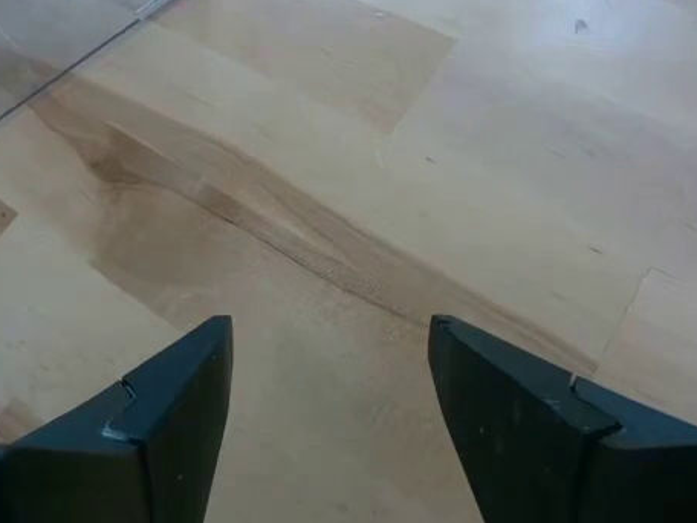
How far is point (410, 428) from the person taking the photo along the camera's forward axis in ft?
0.439

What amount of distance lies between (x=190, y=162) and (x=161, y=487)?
0.404ft

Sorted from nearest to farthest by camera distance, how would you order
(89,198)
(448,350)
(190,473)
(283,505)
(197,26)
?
(190,473), (448,350), (283,505), (89,198), (197,26)

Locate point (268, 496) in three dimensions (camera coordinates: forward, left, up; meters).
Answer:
(0.130, 0.021, -0.062)

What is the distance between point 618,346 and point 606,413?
0.080m

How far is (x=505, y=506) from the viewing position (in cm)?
8.1

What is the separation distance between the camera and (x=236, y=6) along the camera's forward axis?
0.606 ft

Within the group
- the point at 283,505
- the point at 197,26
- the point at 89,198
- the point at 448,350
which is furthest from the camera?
the point at 197,26

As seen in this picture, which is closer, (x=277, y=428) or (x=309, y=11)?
(x=277, y=428)

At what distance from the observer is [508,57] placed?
17.0 cm

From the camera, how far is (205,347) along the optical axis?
0.086m

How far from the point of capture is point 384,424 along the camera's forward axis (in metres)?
0.134

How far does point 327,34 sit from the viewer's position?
0.582 ft

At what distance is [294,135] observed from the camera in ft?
0.541

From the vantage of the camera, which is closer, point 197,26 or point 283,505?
point 283,505

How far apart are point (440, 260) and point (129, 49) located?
0.141 m

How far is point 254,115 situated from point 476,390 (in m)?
0.121

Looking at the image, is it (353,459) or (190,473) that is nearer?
(190,473)

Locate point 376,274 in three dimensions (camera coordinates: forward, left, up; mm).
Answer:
(148, -8, -4)

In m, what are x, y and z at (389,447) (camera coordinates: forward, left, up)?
(0.132, -0.010, -0.049)

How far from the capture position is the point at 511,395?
77 millimetres

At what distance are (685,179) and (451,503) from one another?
11.2 centimetres

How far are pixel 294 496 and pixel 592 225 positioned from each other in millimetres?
112
